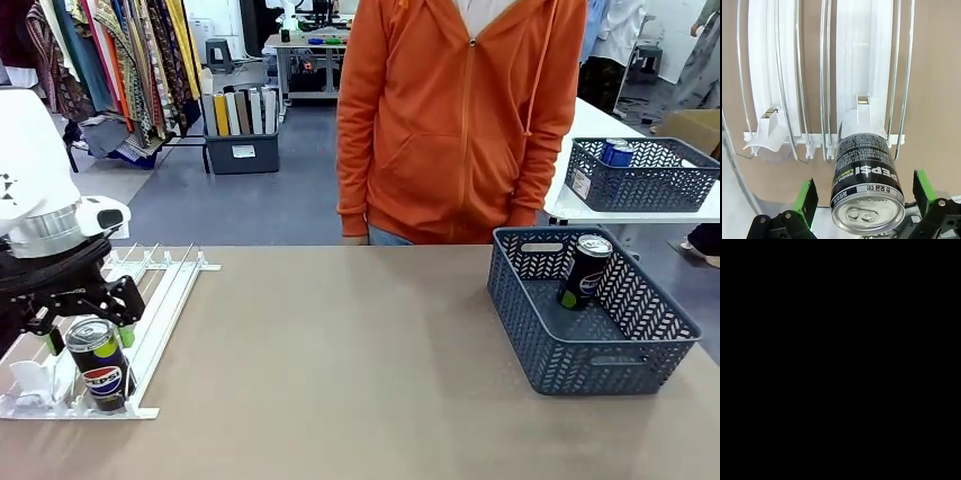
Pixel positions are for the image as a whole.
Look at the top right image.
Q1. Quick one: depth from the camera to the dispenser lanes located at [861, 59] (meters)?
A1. 0.205 m

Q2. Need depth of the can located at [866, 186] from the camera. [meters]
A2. 0.105 m

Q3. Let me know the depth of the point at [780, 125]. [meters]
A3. 0.240 m

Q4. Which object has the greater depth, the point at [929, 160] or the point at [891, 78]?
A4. the point at [929, 160]

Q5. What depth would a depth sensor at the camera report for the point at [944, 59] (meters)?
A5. 0.203 m

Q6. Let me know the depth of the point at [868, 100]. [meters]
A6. 0.211 m

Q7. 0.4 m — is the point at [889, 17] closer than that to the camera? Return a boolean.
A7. true

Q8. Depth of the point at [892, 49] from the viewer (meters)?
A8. 0.204 m

